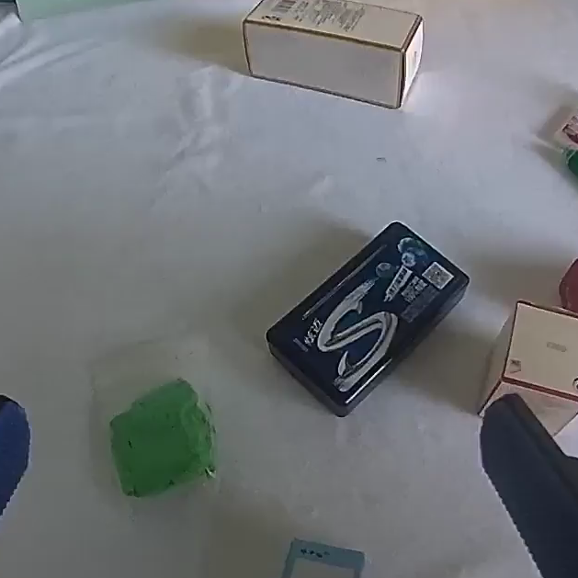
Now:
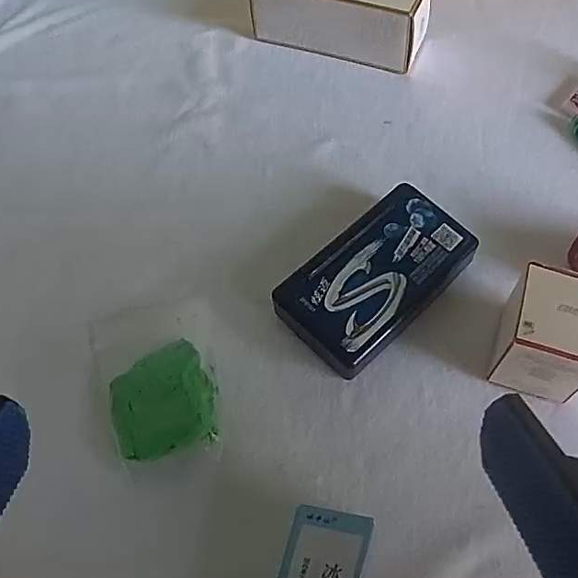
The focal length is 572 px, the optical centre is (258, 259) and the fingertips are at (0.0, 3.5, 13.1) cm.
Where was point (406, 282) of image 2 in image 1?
[397, 321]
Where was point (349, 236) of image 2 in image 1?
[342, 276]
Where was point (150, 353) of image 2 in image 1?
[148, 392]
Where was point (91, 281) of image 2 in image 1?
[89, 319]
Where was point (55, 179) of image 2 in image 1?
[55, 216]
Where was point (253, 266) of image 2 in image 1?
[248, 306]
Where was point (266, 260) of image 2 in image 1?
[261, 300]
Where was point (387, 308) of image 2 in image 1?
[378, 347]
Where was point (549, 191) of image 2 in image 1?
[540, 224]
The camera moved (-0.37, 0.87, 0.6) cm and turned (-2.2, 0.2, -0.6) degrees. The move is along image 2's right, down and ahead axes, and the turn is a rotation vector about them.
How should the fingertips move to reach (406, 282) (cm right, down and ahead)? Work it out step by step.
Match in image 1: (397, 321)
Lens distortion: small
Without the rotation = (397, 321) rotated by (2.2, -0.2, 0.6) degrees = (394, 300)
Disparity in y = 300 - 282 = 18 px
Pixels from centre = 300 - 259 = 41 px
Depth = (focal length * move down - pixels from centre * move ahead) / disparity = (572 * 0.87 - 41 * 0.6) / 18 = (497.64 - 24.6) / 18 = 473.04 / 18 = 26.3 cm
Right of the camera ≈ 7.0 cm
Down from the camera ≈ 1.1 cm
Offset = (right, down, depth) - fingertips = (7.0, 1.1, 26.3) - (0.0, 3.5, 13.1) = (7.0, -2.4, 13.2) cm
Is that point where the fingertips would close? no
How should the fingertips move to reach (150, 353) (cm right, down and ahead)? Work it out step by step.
Match in image 1: (148, 392)
Lens distortion: too large to triangulate
Depth by eye ≈ 26.5 cm
Right of the camera = (x - centre x) * depth / focal length = (150 - 258) * 26.5 / 572 = -5.0 cm
Down from the camera = (y - centre y) * depth / focal length = (353 - 259) * 26.5 / 572 = 4.4 cm
Offset = (right, down, depth) - fingertips = (-5.0, 4.4, 26.5) - (0.0, 3.5, 13.1) = (-5.0, 0.9, 13.4) cm
Is that point where the fingertips would close? no
